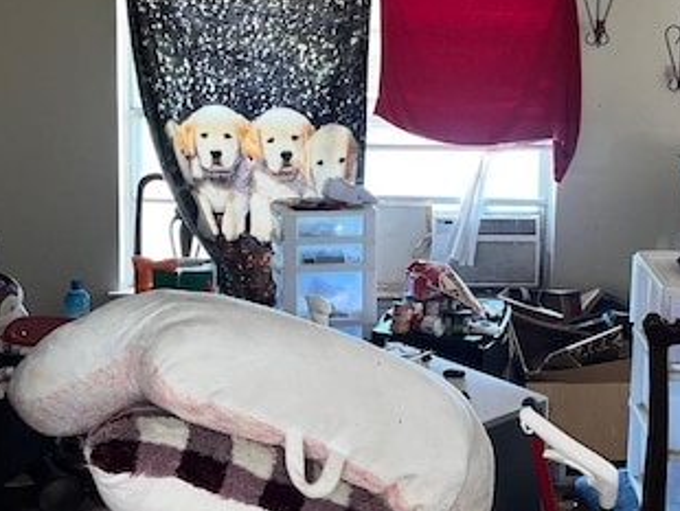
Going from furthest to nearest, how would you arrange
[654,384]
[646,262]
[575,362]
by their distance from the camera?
[575,362] > [646,262] > [654,384]

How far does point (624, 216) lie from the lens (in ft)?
12.6

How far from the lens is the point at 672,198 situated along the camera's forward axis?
12.5 feet

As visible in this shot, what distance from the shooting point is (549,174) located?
12.8 ft

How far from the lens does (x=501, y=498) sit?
2249 millimetres

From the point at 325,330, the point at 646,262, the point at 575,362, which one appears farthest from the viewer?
the point at 575,362

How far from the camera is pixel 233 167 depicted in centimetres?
375

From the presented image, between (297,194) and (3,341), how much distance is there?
5.35ft

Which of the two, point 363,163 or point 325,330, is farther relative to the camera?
point 363,163

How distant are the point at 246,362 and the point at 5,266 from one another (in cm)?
300

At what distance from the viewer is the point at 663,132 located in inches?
148

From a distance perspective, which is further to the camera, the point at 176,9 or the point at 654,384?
the point at 176,9

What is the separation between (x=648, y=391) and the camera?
2.16 metres

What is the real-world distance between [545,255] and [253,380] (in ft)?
9.65

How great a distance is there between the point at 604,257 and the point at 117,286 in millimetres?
1856

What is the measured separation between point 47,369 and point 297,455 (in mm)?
305

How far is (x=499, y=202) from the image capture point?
3.96 metres

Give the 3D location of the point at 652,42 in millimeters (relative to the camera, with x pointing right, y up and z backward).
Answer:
(1188, 808, -3698)

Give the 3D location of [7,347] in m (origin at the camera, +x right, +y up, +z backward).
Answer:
(-0.67, -0.18, -2.20)

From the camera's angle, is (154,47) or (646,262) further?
(154,47)

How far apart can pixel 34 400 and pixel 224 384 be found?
259 millimetres

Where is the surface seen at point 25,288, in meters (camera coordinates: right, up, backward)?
(-1.14, -0.11, -3.94)

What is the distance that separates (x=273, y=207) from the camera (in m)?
3.47
